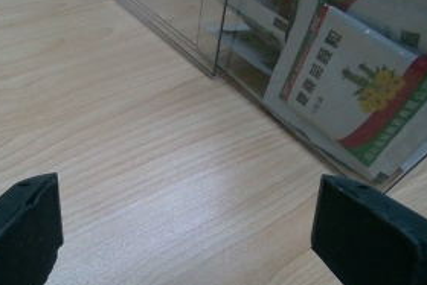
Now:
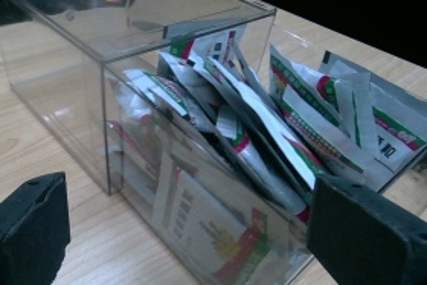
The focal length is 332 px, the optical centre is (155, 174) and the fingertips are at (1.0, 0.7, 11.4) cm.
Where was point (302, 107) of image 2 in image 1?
out of view
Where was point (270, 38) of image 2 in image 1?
out of view
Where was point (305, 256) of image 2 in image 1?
out of view
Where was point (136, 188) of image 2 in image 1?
[249, 60]
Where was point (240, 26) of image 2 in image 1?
out of view
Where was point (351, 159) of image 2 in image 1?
out of view
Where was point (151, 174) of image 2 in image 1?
[280, 30]
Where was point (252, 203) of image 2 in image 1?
out of view
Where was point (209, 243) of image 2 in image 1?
[351, 95]
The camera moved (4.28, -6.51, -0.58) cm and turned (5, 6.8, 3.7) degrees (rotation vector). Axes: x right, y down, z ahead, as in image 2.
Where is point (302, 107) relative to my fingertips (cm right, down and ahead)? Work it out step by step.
Match in image 1: out of view, so can't triangulate
Depth by eye ≈ 17.7 cm
Right of the camera = (x - centre x) × depth / focal length = (302 - 155) × 17.7 / 332 = 7.8 cm
Down from the camera = (y - centre y) × depth / focal length = (107 - 174) × 17.7 / 332 = -3.6 cm
Offset = (right, down, depth) - fingertips = (7.8, -3.6, 17.7) - (1.0, 0.7, 11.4) = (6.8, -4.3, 6.3) cm
Between the fingers? no
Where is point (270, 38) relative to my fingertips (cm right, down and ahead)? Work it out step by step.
Match in image 1: out of view, so can't triangulate
Depth by eye ≈ 25.4 cm
Right of the camera = (x - centre x) × depth / focal length = (270 - 155) × 25.4 / 332 = 8.8 cm
Down from the camera = (y - centre y) × depth / focal length = (38 - 174) × 25.4 / 332 = -10.4 cm
Offset = (right, down, depth) - fingertips = (8.8, -10.4, 25.4) - (1.0, 0.7, 11.4) = (7.8, -11.1, 14.0) cm
Between the fingers? no
